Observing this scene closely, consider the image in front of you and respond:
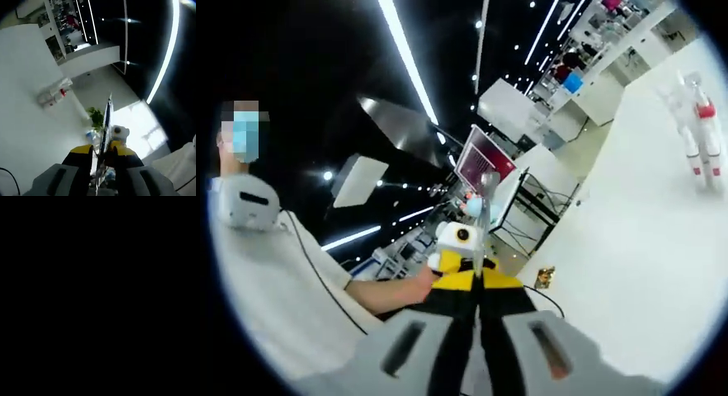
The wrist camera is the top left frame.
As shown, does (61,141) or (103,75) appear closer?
(61,141)

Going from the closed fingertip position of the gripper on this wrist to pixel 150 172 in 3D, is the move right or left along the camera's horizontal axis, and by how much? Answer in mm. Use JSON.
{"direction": "right", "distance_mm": 36}

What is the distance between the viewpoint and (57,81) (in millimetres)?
356

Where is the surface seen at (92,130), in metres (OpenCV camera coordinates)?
(-0.077, 0.463, 1.163)

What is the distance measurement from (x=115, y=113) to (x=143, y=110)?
981 mm

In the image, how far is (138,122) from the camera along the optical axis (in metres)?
2.422

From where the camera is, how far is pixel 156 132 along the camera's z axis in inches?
85.17

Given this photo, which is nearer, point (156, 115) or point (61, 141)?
point (61, 141)

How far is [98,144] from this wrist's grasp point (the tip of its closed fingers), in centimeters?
99.3

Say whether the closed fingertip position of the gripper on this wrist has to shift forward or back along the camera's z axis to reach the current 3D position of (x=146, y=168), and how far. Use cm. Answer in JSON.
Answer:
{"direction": "back", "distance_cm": 7.3}

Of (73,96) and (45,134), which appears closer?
(45,134)

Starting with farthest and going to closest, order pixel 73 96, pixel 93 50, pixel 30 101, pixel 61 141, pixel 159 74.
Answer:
pixel 93 50, pixel 159 74, pixel 73 96, pixel 61 141, pixel 30 101

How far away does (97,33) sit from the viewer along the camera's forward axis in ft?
12.250

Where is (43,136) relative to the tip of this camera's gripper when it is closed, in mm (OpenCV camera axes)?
(-228, 81, 150)

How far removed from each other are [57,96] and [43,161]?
281 millimetres

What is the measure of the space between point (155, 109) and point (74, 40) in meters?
6.269

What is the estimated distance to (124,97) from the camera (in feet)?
9.618

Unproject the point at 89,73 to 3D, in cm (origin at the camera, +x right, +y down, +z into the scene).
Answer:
(-36.9, -105.4, 364.2)

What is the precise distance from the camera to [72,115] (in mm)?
794

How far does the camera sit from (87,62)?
8.723ft

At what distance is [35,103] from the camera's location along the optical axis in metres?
0.313

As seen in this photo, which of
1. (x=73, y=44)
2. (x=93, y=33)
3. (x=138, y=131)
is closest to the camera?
(x=138, y=131)

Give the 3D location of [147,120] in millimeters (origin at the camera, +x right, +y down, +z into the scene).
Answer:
(1610, 698, 2413)

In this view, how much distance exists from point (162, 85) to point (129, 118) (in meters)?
1.451

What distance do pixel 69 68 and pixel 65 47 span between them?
5.521 ft

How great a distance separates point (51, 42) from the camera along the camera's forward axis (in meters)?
2.255

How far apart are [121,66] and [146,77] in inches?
47.19
